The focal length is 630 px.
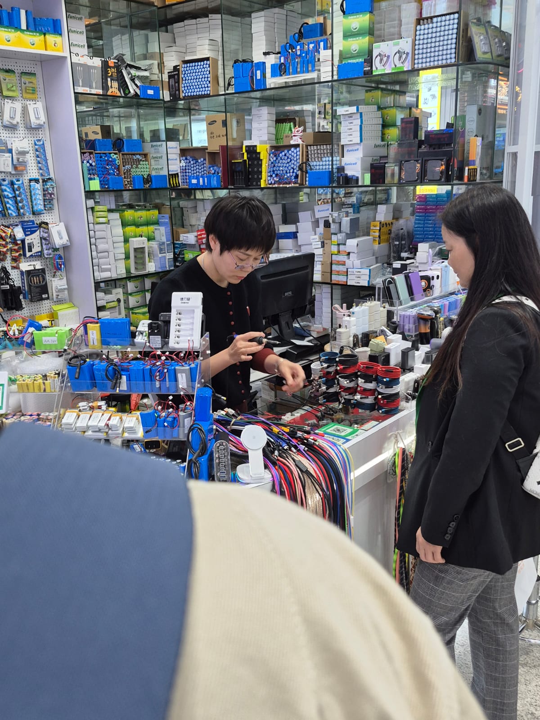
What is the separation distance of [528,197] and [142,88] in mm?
3566

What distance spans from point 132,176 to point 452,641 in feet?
15.4

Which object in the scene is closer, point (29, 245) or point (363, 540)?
point (363, 540)

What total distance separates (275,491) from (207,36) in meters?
5.05

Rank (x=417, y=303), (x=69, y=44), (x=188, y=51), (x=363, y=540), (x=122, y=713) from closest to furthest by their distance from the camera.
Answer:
(x=122, y=713)
(x=363, y=540)
(x=417, y=303)
(x=69, y=44)
(x=188, y=51)

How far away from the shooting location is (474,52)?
4.13 meters

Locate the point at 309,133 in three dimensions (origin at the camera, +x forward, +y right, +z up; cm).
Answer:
(511, 32, 185)

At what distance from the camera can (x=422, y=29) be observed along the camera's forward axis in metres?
4.27

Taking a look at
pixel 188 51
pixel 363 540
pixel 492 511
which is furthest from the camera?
pixel 188 51

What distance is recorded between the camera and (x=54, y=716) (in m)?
0.34

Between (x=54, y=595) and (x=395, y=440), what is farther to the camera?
(x=395, y=440)

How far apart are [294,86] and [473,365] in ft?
13.9

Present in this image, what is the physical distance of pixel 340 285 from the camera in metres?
5.18

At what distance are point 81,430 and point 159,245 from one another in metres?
4.06

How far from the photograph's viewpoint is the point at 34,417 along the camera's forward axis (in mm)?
2031

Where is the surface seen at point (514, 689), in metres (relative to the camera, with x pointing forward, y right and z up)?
(1.94, 0.76, -1.02)

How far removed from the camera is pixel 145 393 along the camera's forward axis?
2.01m

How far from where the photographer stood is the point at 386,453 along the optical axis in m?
2.44

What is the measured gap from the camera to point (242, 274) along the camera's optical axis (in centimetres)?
253

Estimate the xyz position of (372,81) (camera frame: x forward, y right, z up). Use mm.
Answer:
(4746, 776, 2110)

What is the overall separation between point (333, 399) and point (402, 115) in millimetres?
3087

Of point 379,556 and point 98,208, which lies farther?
point 98,208

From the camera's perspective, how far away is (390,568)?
8.62 feet
